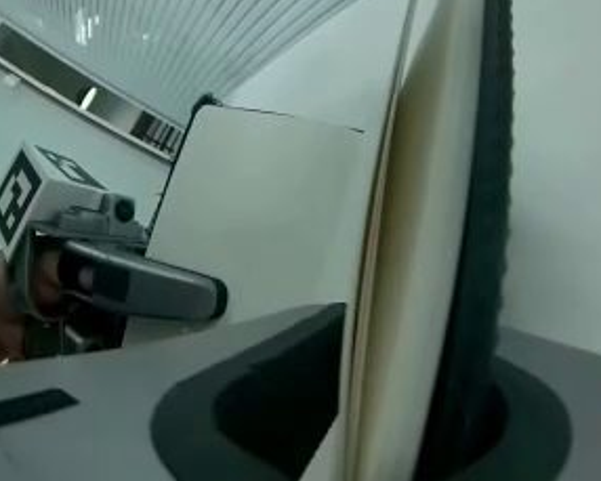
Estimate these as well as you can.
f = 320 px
Taking depth into account, the spot at <188, 28> and the spot at <230, 234> are six hundred seventeen millimetres apart.
The estimated depth of the spot at <188, 28> from the camera is five hundred seventy-five millimetres.
The spot at <259, 118> appears at a camera distance of one hundred ninety-one millimetres.
The distance from the camera to the spot at <230, 234> is one hundred ninety-one millimetres.
Relative to the camera, the spot at <429, 5> sits at a depth of two hundred twenty-two millimetres.
The distance from the camera to the spot at <589, 97> is one hundred one millimetres.
